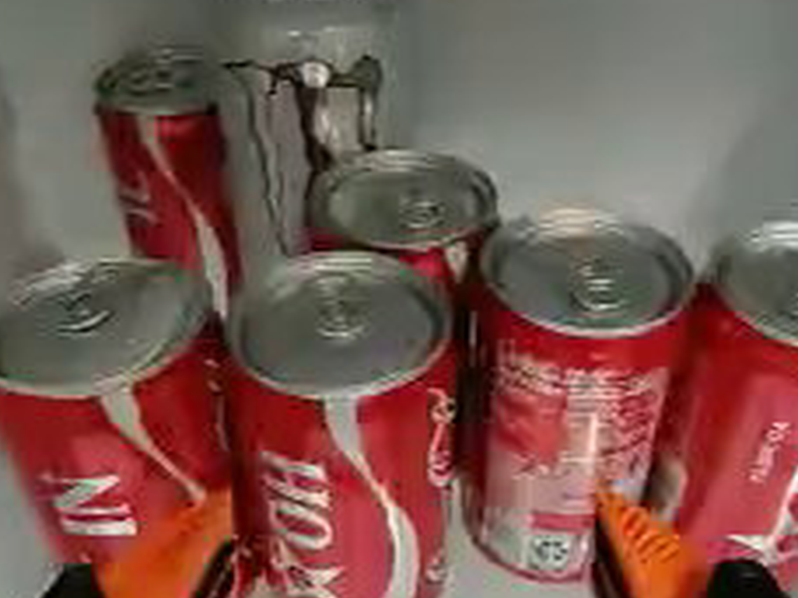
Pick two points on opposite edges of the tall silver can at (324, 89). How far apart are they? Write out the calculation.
True size: about 5.8 cm
Opposite edges: (227, 96), (408, 84)
Apparent size = sqrt((408 - 227)^2 + (96 - 84)^2) = 181 px
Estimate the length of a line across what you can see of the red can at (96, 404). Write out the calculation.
True size: about 5.2 cm
Opposite edges: (10, 447), (217, 346)
Apparent size = sqrt((217 - 10)^2 + (447 - 346)^2) = 230 px
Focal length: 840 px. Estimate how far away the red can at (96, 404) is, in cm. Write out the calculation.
Depth = focal length * true size / apparent size = 840 * 5.2 / 230 = 19.0 cm
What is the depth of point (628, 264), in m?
0.22
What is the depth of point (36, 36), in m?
0.32
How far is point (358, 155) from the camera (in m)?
0.27
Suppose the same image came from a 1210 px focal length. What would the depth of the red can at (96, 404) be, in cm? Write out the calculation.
Depth = focal length * true size / apparent size = 1210 * 5.2 / 230 = 27.4 cm
